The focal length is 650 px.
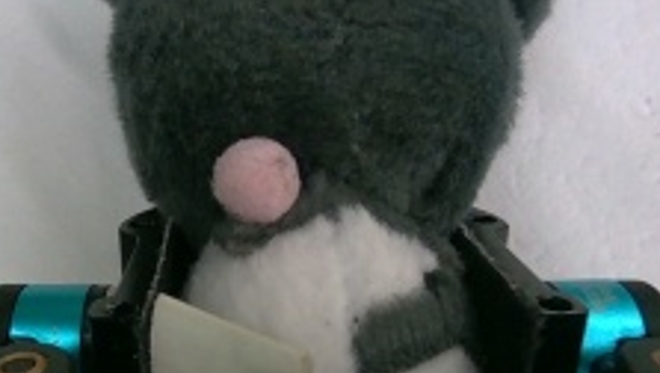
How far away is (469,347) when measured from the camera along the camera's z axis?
8.3 centimetres

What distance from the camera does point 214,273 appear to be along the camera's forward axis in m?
0.07

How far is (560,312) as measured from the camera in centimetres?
7.7

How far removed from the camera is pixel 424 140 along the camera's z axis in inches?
2.77

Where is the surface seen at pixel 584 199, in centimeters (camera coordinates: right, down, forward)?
(4.7, 0.3, 12.8)

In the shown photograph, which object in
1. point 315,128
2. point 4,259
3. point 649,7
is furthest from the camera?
point 649,7

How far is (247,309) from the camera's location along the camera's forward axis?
2.63 inches

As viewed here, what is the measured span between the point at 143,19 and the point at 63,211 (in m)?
0.07

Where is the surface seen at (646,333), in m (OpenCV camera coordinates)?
(0.037, 0.018, 0.082)

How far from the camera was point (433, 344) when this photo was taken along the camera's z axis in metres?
0.08

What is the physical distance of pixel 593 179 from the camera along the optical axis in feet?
0.43

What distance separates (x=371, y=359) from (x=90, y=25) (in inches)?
4.06

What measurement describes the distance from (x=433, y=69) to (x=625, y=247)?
75 millimetres

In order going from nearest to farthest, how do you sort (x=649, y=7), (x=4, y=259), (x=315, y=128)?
1. (x=315, y=128)
2. (x=4, y=259)
3. (x=649, y=7)

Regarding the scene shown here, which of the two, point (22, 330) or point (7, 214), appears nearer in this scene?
point (22, 330)

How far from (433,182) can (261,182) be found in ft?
0.08

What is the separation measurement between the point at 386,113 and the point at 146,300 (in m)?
0.03

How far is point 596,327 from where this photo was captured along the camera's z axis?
8.2 cm

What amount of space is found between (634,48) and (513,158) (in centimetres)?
3.5

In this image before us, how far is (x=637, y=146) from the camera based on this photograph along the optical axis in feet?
0.43

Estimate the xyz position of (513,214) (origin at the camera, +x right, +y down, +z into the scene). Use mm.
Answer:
(34, 6, 127)

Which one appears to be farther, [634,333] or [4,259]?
[4,259]

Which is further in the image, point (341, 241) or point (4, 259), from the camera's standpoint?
point (4, 259)
